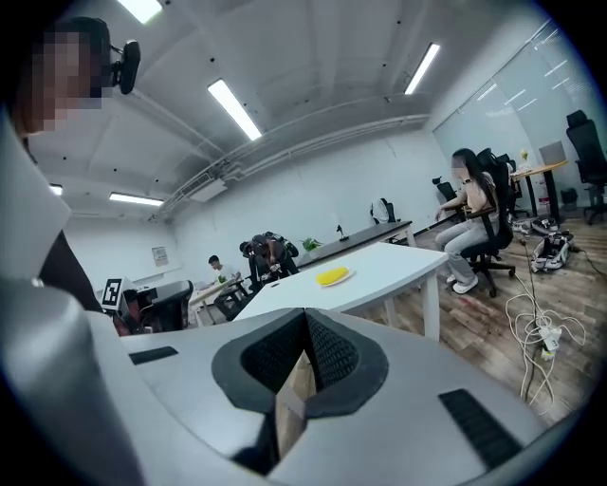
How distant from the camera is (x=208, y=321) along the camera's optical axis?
2509mm

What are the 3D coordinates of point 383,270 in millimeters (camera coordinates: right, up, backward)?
(323, -129, -535)

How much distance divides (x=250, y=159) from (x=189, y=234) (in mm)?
3019

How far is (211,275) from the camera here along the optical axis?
3.740 m

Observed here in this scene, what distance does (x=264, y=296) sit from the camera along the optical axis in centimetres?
80.1

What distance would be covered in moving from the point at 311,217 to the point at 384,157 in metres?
2.416

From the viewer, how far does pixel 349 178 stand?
10.448 feet

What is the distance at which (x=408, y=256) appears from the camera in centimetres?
53.8

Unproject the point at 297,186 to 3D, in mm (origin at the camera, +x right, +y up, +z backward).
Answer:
(-172, 1254, -3350)

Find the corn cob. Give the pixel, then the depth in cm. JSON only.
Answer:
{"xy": [331, 276], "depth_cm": 63.6}

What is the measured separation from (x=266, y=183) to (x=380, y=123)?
10.137 feet

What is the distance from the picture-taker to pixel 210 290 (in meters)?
1.830

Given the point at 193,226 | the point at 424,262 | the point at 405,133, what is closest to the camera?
the point at 424,262

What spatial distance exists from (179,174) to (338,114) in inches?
161.20

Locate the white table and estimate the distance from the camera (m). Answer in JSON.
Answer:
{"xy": [397, 266], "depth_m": 0.505}

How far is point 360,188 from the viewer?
10.362 feet

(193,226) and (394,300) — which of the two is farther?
(193,226)

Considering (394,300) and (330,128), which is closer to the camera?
(394,300)

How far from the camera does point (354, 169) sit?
315.9 centimetres
